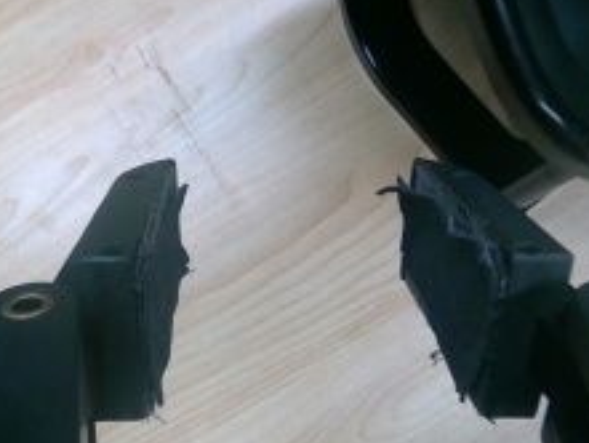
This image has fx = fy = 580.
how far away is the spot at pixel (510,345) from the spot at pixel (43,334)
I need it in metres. Approximately 0.063 metres.
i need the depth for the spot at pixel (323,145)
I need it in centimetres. Roughly 35.4 centimetres from the viewpoint.
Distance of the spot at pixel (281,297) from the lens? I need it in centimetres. The spot at pixel (281,297) sits about 33.7 centimetres away.
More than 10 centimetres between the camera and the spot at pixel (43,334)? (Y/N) N
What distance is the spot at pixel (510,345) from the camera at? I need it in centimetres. About 8.4 centimetres from the camera.
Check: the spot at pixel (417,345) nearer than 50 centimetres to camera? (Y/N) Y
